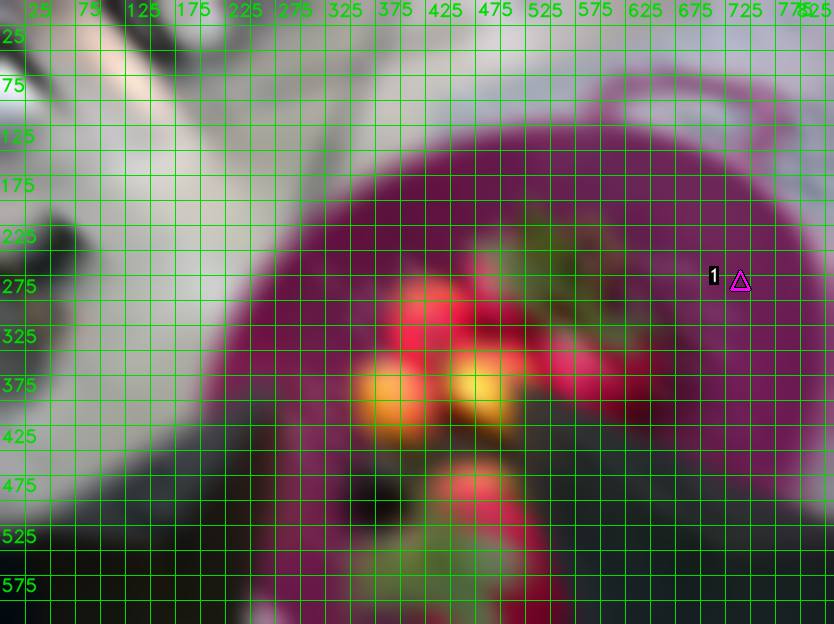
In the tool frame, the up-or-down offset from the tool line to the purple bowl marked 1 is 1.4 cm up.
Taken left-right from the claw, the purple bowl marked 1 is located 8.2 cm right.
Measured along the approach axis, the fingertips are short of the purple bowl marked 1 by 3.3 cm.
